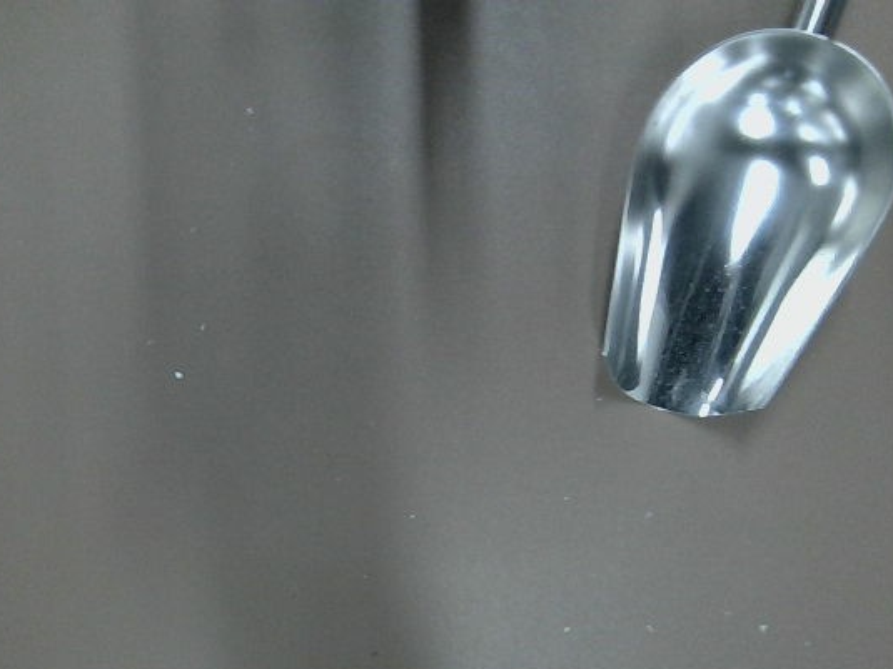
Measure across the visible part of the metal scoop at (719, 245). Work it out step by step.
True size ≈ 15.2 cm
Opposite edges: (629, 395), (840, 45)
Size in the image = sqrt((840 - 629)^2 + (395 - 45)^2) = 409 px
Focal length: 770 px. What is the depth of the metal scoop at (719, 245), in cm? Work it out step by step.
Depth = focal length * true size / size in the image = 770 * 15.2 / 409 = 28.6 cm
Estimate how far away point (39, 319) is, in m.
0.34
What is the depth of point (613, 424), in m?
0.34
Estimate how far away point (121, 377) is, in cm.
34.2
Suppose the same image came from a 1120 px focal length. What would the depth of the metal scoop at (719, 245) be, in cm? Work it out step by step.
Depth = focal length * true size / size in the image = 1120 * 15.2 / 409 = 41.6 cm
